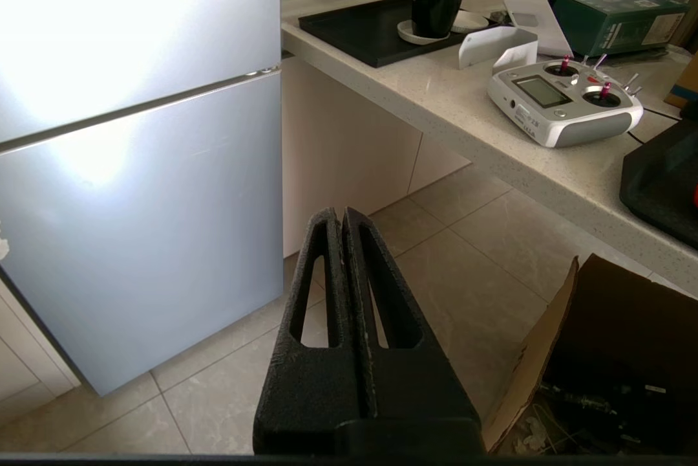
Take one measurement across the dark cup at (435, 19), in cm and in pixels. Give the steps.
Real size ≈ 7.8 cm
Edge pixels: (412, 19), (454, 19)
Size in pixels = 454 − 412 = 42 px
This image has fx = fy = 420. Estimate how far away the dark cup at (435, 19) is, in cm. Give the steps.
Depth = focal length × real size ÷ size in pixels = 420 × 7.8 ÷ 42 = 78.0 cm
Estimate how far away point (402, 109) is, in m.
0.681
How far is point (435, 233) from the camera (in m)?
1.632
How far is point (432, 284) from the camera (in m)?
1.460
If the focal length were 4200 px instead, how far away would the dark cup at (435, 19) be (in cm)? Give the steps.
Depth = focal length × real size ÷ size in pixels = 4200 × 7.8 ÷ 42 = 780.0 cm
